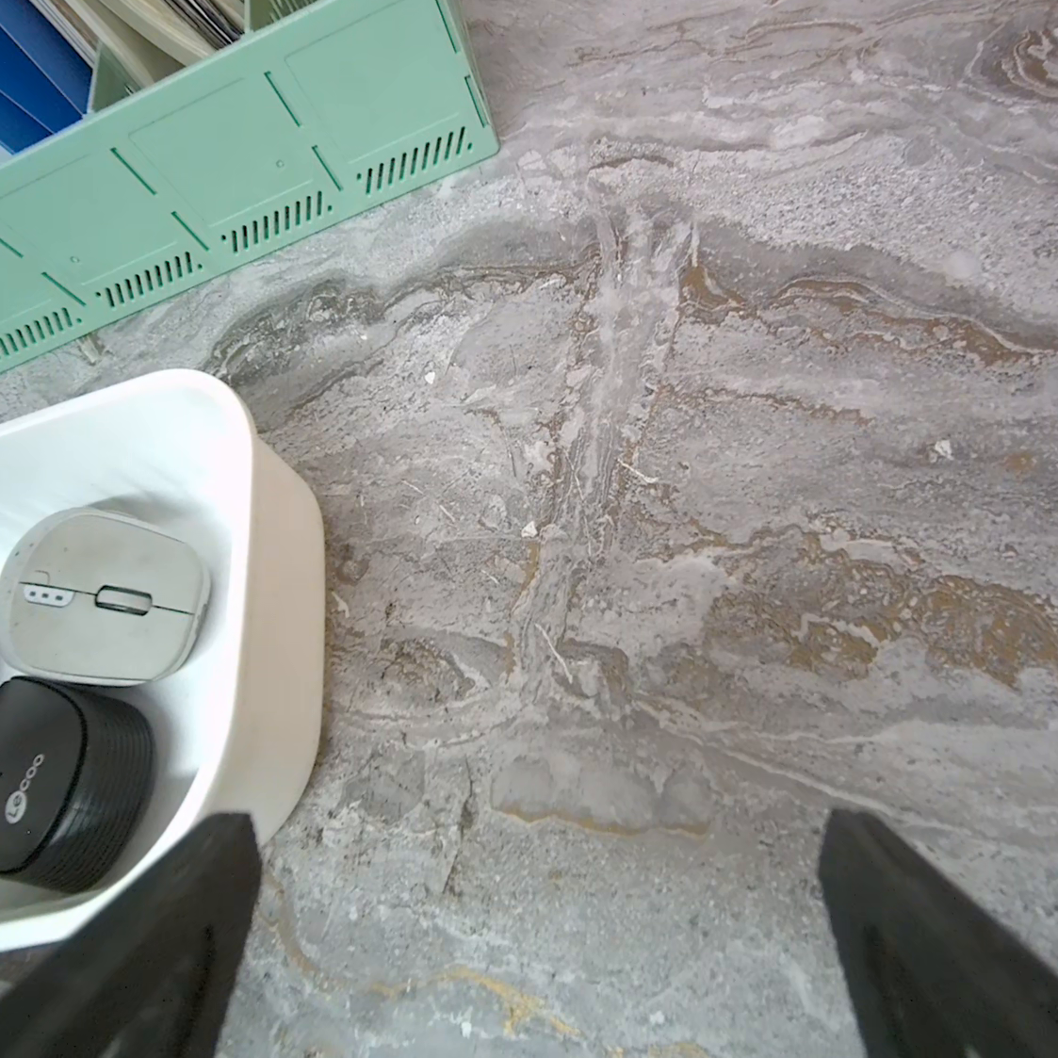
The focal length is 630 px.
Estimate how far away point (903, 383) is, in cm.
22.4
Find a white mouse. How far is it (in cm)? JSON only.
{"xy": [105, 584], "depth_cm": 24.6}
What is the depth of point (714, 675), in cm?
20.4
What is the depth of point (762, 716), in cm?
19.6
